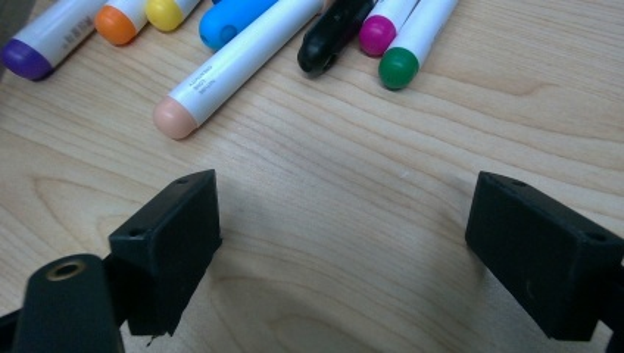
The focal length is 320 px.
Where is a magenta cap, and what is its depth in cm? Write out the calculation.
Position in the image: (377, 33)
Edge pixels: (365, 50), (386, 19)
Apparent size = sqrt((386 - 365)^2 + (50 - 19)^2) = 37 px
Physical size: about 1.4 cm
Distance from the camera = focal length * physical size / apparent size = 320 * 1.4 / 37 = 12.1 cm
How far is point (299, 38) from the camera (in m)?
0.14
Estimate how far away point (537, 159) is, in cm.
11.6
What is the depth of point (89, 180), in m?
0.11
